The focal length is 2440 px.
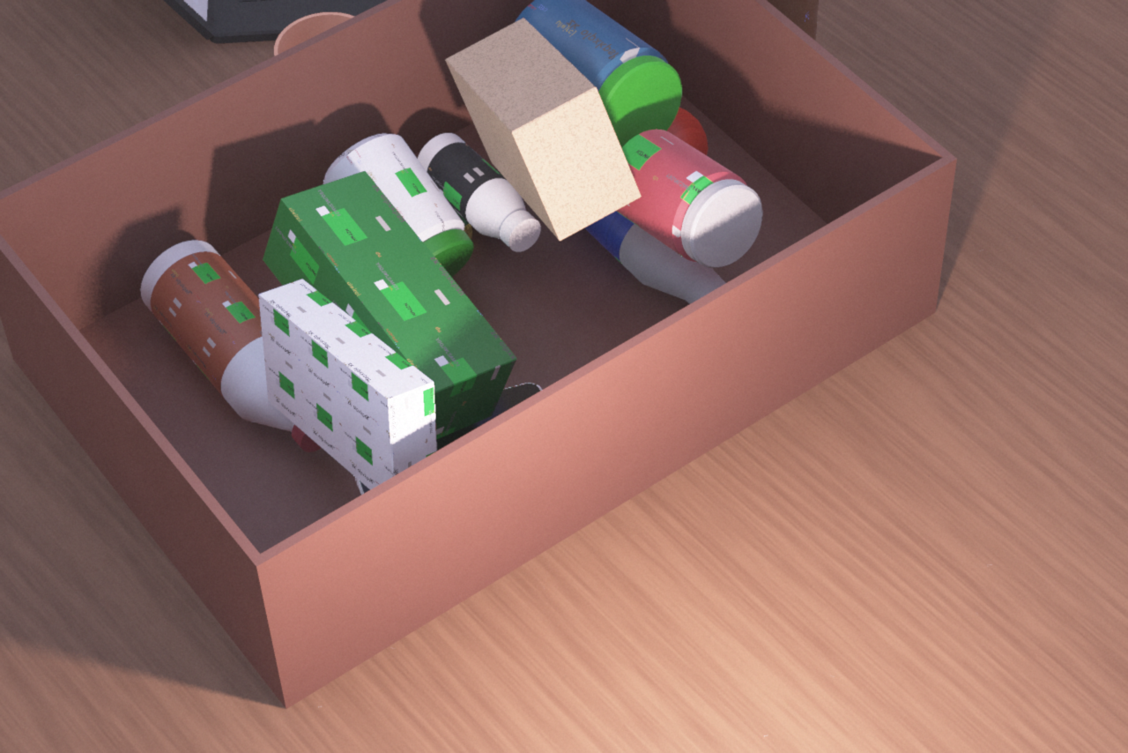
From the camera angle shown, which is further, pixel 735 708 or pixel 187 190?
pixel 187 190

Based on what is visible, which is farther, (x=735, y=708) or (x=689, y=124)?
(x=689, y=124)

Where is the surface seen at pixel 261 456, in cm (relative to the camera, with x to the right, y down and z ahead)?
(-22.7, 6.0, 183.1)

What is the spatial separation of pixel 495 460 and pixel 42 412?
413 millimetres

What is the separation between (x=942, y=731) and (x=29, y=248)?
29.82 inches

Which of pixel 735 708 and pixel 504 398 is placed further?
pixel 504 398

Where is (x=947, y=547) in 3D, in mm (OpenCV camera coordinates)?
(278, 123, 1766)

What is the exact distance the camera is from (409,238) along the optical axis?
181.5cm

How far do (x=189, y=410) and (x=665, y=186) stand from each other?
402 mm

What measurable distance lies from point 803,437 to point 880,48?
0.437 m

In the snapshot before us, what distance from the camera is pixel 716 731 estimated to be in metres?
1.671

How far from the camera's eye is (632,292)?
1927mm

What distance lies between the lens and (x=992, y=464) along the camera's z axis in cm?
181.3

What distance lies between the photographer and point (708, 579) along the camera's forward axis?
5.749 feet

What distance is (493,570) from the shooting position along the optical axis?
1745 mm

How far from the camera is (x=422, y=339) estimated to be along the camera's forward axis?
5.759 feet

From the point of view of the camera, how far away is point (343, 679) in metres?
1.706
